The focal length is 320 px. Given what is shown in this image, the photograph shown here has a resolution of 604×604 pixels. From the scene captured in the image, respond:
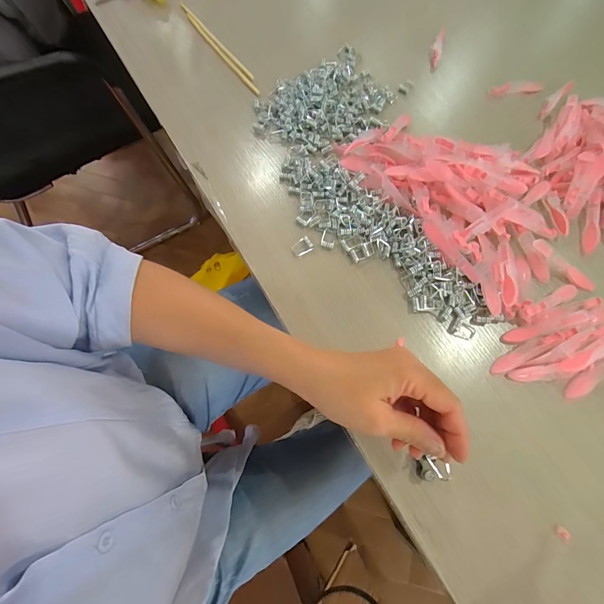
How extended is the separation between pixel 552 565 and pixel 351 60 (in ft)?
1.861

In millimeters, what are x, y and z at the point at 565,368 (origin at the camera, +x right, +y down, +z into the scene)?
(241, 61, 295)

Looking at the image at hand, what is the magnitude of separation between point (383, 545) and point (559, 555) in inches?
30.11

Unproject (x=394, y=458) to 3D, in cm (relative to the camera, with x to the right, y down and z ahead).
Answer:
(8.0, 13.5, 27.8)

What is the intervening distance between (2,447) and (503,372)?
0.367 meters

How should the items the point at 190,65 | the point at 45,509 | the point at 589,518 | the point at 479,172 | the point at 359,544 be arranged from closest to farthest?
1. the point at 45,509
2. the point at 589,518
3. the point at 479,172
4. the point at 190,65
5. the point at 359,544

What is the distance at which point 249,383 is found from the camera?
15.97 inches

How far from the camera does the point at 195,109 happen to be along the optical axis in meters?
0.436

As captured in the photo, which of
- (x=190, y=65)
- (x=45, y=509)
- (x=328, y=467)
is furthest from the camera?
(x=328, y=467)

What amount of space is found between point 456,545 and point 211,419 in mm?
298

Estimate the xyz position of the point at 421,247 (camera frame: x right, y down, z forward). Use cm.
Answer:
(12.4, -5.6, 33.5)

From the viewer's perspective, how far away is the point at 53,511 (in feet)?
0.613

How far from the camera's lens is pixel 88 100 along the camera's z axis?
0.673 meters

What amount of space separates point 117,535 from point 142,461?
46 mm

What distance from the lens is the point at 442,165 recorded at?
1.149 ft

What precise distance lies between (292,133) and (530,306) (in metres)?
0.321

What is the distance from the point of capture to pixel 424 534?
259mm

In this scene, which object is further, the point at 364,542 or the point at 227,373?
the point at 364,542

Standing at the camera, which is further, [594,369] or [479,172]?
[479,172]

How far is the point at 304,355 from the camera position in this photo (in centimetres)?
23.8

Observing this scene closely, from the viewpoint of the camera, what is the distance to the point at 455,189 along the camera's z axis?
35.4cm

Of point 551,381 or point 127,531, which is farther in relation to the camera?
point 551,381

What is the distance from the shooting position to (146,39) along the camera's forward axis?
45.6 centimetres
